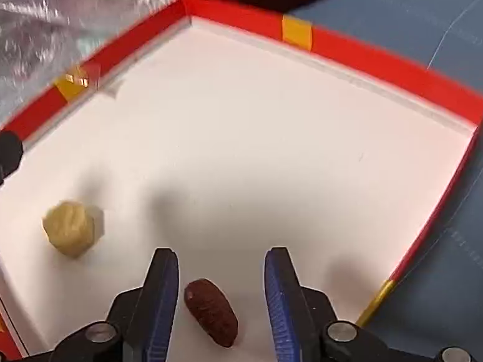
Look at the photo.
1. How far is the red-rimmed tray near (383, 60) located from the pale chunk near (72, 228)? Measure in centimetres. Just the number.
20.3
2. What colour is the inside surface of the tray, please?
The inside of the tray is white.
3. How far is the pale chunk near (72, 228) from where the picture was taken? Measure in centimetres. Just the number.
19.5
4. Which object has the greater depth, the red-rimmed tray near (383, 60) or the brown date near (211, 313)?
red-rimmed tray
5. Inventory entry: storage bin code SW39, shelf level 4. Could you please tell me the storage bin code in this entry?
The bin code is SW39.
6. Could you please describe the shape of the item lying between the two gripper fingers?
It is an elongated oval with rounded ends.
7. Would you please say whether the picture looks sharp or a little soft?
The picture looks a little soft and blurry.
